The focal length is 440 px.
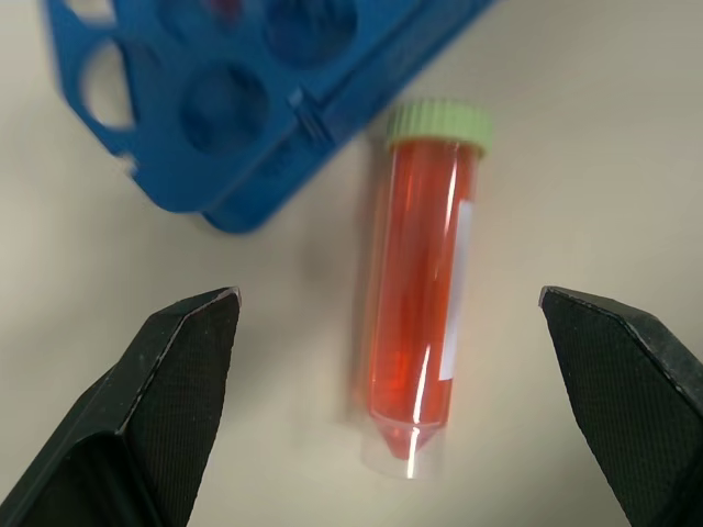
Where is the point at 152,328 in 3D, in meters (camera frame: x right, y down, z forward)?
(-0.033, 0.011, 0.071)

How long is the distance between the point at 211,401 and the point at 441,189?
9.3 centimetres

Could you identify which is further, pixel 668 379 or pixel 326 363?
pixel 326 363

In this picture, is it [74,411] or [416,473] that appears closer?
[74,411]

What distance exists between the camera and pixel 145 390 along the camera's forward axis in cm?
6.0

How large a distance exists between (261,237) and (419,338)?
7.4 centimetres

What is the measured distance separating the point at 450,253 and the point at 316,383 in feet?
0.23

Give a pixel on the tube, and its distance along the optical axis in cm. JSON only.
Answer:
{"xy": [422, 295], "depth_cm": 13.8}

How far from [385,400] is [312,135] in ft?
0.30

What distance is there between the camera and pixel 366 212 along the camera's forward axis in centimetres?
16.6

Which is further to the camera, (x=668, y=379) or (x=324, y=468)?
(x=324, y=468)

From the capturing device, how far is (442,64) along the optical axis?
0.17m

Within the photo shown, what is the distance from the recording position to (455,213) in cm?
14.0

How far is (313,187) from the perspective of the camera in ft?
0.56

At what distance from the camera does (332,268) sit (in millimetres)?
166

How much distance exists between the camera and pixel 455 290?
5.62 inches

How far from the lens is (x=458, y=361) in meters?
0.15

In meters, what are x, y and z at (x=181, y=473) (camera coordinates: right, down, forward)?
(-0.027, 0.033, 0.068)
